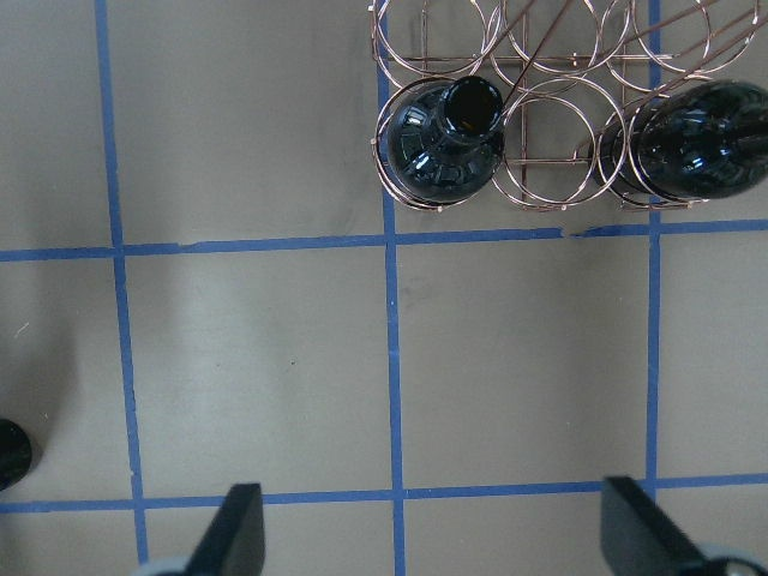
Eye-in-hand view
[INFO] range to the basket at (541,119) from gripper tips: 40 cm
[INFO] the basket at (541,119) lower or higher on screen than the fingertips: higher
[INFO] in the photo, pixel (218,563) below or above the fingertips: below
